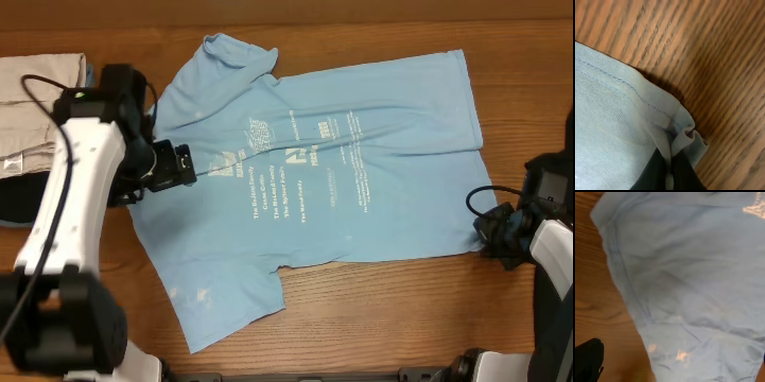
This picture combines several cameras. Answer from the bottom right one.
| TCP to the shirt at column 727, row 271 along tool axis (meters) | 0.147 |
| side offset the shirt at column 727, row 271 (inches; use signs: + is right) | +2.3 |
